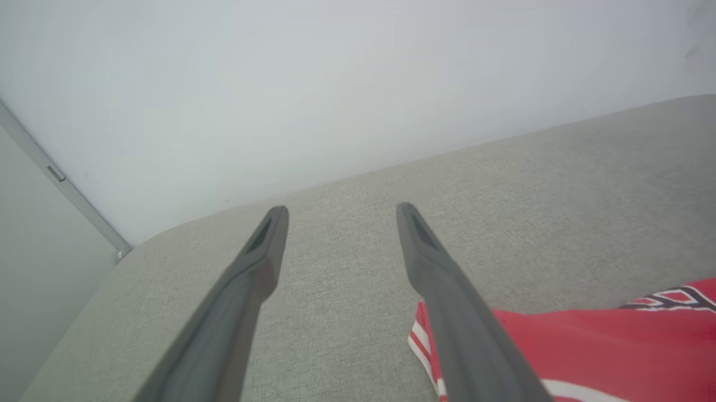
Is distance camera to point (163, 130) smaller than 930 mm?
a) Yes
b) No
a) Yes

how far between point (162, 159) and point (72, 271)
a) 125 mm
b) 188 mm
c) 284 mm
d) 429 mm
c) 284 mm

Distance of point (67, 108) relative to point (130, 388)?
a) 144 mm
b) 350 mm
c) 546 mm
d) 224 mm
c) 546 mm

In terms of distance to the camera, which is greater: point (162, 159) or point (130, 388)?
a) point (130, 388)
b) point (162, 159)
b) point (162, 159)

